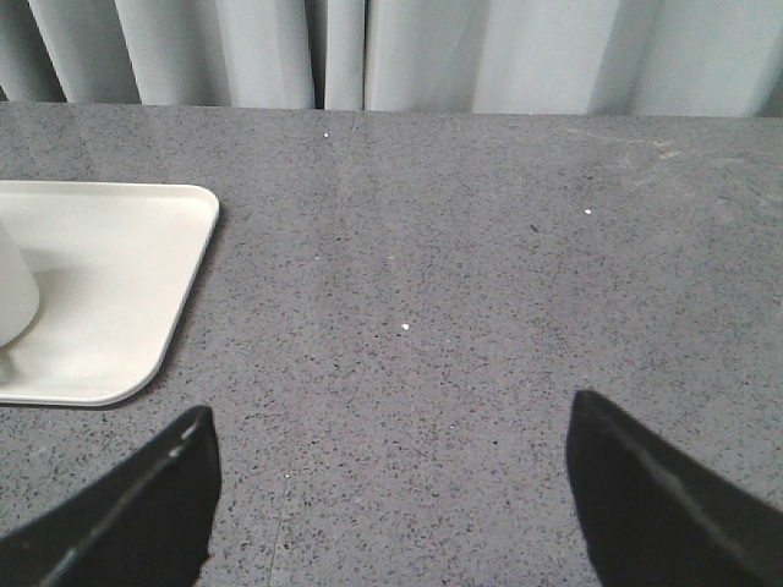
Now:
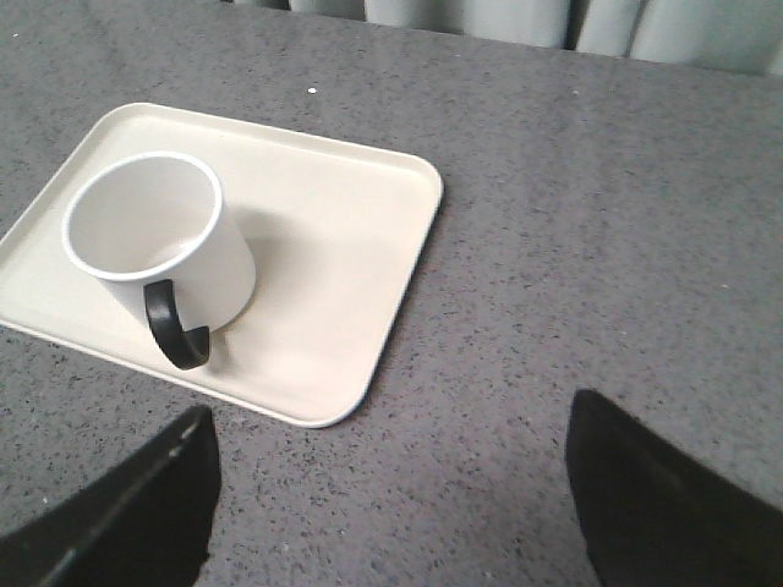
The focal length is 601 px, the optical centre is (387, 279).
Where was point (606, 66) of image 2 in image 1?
[347, 117]
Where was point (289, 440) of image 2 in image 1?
[85, 424]
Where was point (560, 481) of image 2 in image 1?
[345, 394]
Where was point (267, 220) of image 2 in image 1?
[50, 255]
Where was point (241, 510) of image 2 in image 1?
[37, 493]
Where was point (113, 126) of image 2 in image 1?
out of view
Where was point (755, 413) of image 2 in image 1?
[486, 316]
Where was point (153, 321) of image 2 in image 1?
out of view
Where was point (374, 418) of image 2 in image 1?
[172, 387]
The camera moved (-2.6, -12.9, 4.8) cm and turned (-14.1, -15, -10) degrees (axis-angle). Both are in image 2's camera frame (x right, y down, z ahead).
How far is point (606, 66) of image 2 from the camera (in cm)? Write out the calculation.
Same point in image 1: (347, 117)
Lens distortion: small
With the camera's turn undone = (347, 117) rotated by (14.1, 15, 10) degrees = (558, -54)
Shift in y = -54 - 66 = -120 px
Pixels from centre = -54 - 279 = -333 px
Depth = (focal length * move down - pixels from centre * move ahead) / shift = (601 * (-12.9) - (-333) * 4.8) / (-120) = (-7752.9 - (-1598.4)) / (-120) = -6154.5 / (-120) = 51.3 cm
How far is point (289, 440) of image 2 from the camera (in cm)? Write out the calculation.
Same point in image 1: (85, 424)
Lens distortion: small
With the camera's turn undone = (85, 424) rotated by (14.1, 15, 10) degrees = (260, 232)
Shift in y = 232 - 440 = -208 px
Pixels from centre = 232 - 279 = -47 px
Depth = (focal length * move down - pixels from centre * move ahead) / shift = (601 * (-12.9) - (-47) * 4.8) / (-208) = (-7752.9 - (-225.6)) / (-208) = -7527.3 / (-208) = 36.2 cm
